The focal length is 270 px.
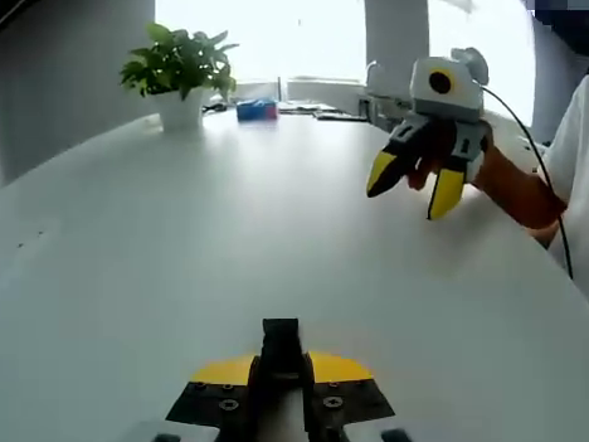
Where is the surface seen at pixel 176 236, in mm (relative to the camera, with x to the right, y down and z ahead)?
(-102, 13, 218)

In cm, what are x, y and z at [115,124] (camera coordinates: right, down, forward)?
(-141.8, -80.5, 170.0)

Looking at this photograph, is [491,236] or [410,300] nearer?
[410,300]

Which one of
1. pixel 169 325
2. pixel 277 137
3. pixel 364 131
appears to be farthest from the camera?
pixel 364 131

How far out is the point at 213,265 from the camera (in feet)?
0.61

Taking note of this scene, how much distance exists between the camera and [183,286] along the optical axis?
164 millimetres

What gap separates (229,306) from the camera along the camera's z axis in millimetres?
152

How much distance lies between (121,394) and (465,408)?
172 mm

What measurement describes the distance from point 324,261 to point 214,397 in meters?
0.14

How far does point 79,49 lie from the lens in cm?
126.9

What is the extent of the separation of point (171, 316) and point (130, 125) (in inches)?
48.25

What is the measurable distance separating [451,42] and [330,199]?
2.62m

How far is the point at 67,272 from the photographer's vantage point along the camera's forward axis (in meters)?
0.17

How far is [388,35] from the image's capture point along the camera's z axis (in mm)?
1737

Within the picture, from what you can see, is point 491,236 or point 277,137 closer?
point 491,236

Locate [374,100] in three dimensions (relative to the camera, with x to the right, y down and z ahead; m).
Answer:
(0.652, -0.966, 1.930)

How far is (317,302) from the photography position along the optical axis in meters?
0.16

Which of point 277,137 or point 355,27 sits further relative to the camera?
point 355,27

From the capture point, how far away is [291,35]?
1779 millimetres

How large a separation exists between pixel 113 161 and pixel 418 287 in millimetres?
571

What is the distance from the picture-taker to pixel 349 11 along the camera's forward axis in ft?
5.50

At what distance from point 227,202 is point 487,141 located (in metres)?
0.29

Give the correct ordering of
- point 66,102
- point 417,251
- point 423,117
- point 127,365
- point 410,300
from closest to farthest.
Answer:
point 127,365 < point 410,300 < point 417,251 < point 423,117 < point 66,102
